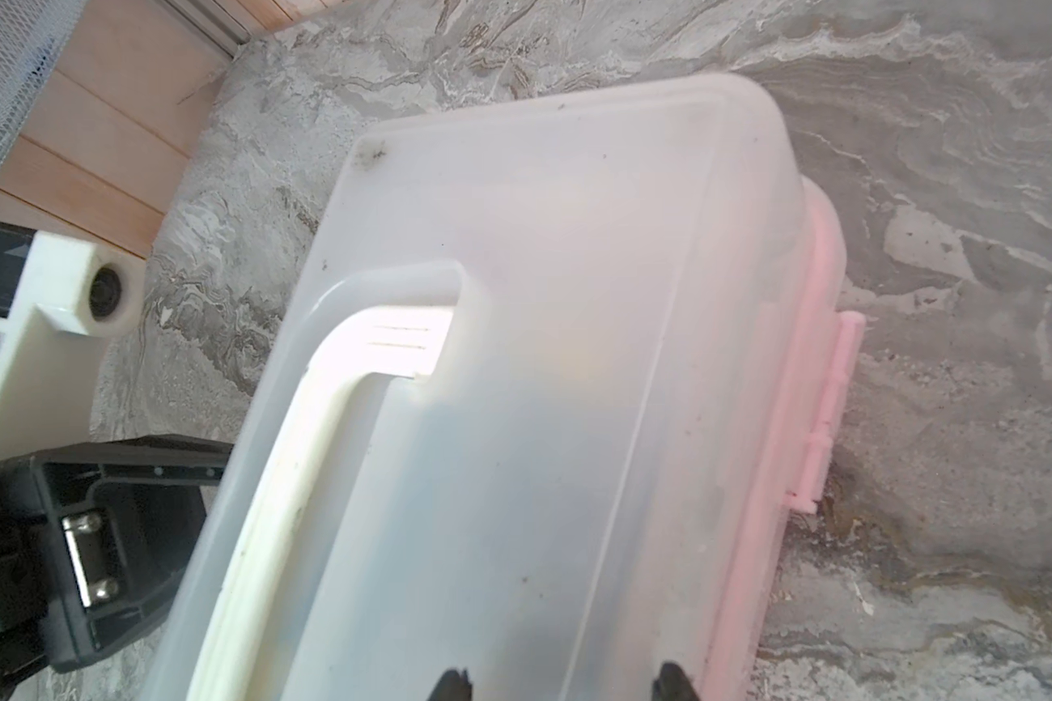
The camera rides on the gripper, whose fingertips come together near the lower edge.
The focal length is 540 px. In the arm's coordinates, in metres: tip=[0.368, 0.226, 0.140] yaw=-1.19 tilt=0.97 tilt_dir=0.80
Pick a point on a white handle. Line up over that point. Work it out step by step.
White handle: at (390, 340)
Going straight down, the gripper lands at: (570, 694)
Gap right in the picture ≈ -0.043 m
Gap up in the picture ≈ 0.075 m
Picture right, in the arm's axes = (cos(yaw), sin(yaw)) = (cos(-1.19), sin(-1.19)) = (0.372, -0.928)
Picture up, in the arm's axes = (-sin(yaw), cos(yaw)) = (0.928, 0.372)
Move = gap right × picture right + gap up × picture up = -0.043 × (0.372, -0.928) + 0.075 × (0.928, 0.372) = (0.054, 0.068) m
Target = tip + move = (0.368, 0.226) + (0.054, 0.068) = (0.422, 0.294) m
Distance to move = √(0.054² + 0.068²) = 0.087 m
Already lined up (within 0.02 m)? 0.087 ≥ 0.02, so no
